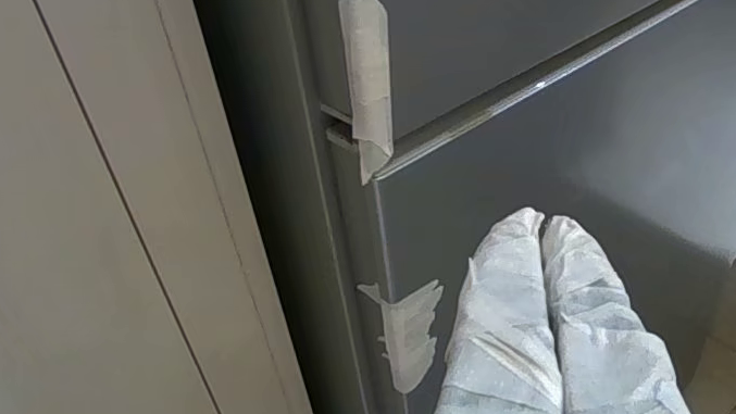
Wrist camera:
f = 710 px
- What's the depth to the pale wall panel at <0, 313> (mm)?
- Roughly 419 millimetres.
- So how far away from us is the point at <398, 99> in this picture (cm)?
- Roughly 40.1 centimetres.
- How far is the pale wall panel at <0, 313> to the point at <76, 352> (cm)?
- I'd say 5.5 centimetres.
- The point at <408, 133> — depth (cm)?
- 41.9 centimetres.
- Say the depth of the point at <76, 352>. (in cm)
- Close to 45.9 centimetres.
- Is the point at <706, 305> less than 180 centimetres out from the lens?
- Yes
